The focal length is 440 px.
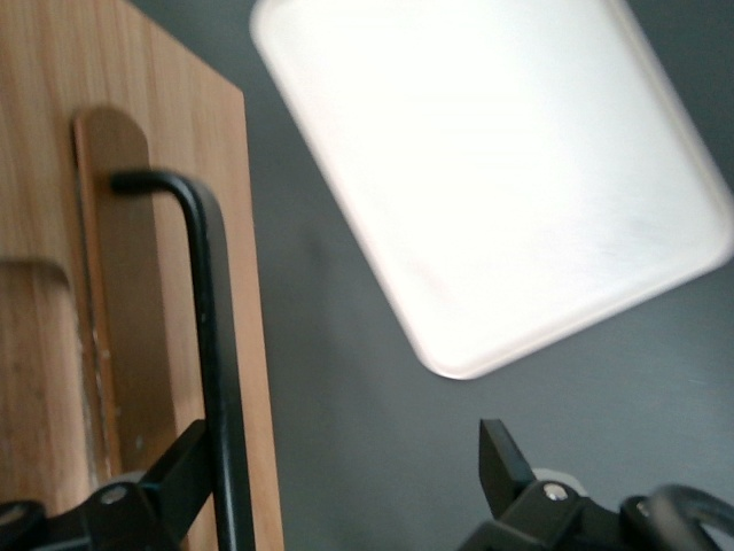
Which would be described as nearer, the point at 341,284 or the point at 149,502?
the point at 149,502

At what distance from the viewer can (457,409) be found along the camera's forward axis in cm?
39.7

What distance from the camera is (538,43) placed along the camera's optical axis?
1.173 feet

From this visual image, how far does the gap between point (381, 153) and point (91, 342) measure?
30.1cm

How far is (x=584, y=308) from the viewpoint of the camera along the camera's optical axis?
14.48 inches

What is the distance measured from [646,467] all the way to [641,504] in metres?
0.348

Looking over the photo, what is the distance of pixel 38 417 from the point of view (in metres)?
0.143

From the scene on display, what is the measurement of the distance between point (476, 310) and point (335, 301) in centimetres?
12.8

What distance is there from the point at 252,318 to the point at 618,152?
12.35 inches

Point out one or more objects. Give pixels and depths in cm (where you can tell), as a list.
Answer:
- black wire handle (207,346)
- grey tabletop (344,458): 42.2 cm

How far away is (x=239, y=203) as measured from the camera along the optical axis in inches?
8.73

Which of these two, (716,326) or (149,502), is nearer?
(149,502)

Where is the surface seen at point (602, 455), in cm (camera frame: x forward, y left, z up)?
(37.5, -19.8, -15.3)

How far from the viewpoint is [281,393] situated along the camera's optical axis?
43.0 cm

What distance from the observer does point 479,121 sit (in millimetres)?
371

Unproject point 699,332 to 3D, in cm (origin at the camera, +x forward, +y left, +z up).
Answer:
(35.3, -26.4, -4.5)

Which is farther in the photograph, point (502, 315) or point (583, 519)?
point (502, 315)

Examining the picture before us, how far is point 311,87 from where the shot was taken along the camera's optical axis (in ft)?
1.302
